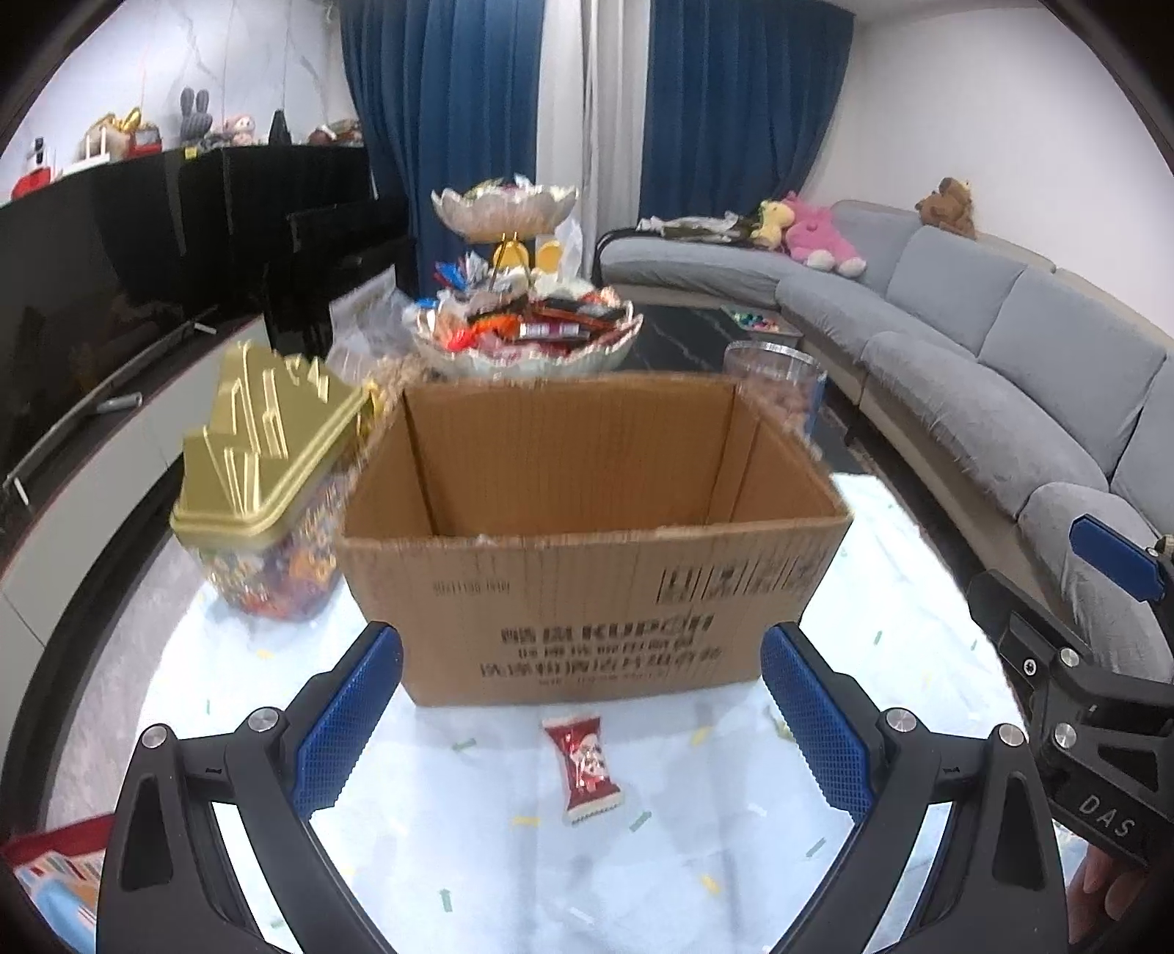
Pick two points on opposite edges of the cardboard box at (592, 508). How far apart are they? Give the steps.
Actual size ~ 20.1 cm
Opposite edges: (586, 380), (603, 699)
Apparent size = sqrt((603 - 586)**2 + (699 - 380)**2) = 319 px
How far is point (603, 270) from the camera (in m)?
1.73
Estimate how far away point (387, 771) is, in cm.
21.9
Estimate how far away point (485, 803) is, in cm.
21.1
